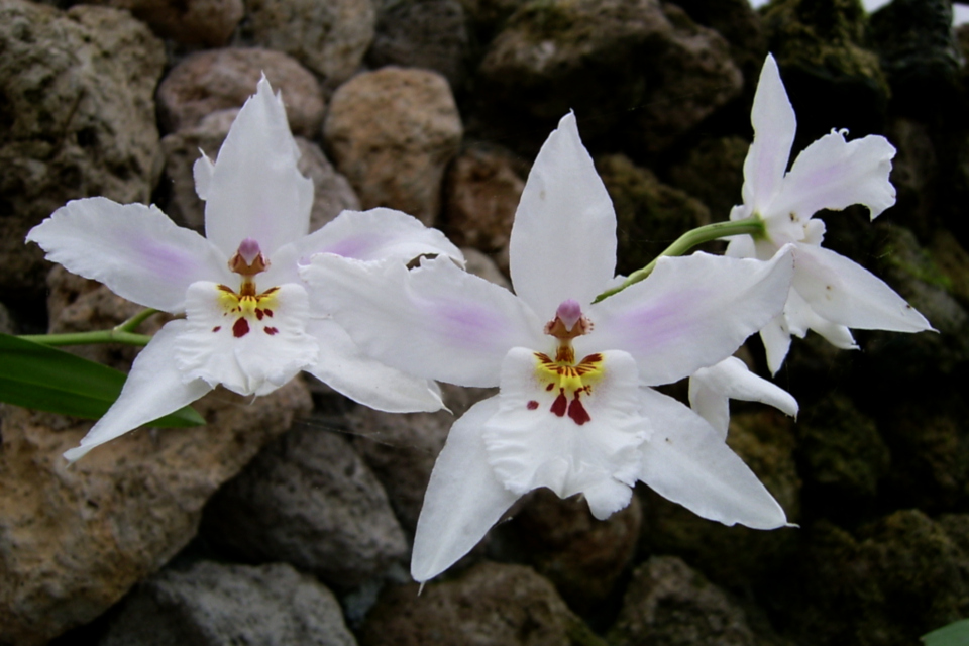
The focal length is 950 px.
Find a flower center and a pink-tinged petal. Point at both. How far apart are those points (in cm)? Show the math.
Flower center: at (567, 365), depth ≈ 15.2 cm
Pink-tinged petal: at (424, 316), depth ≈ 14.1 cm
Difference across the image ≈ 2.4 cm
Depth difference = 15.2 - 14.1 = 1.1 cm
Distance = sqrt(difference across the image^2 + depth difference^2) = sqrt(2.4^2 + 1.1^2) = 2.6 cm
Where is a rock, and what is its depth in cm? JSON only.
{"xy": [309, 511], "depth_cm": 26.7}
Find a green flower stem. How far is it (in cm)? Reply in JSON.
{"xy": [689, 243], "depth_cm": 16.7}
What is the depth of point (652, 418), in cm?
15.0
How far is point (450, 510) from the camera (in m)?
0.140
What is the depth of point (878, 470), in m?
0.381
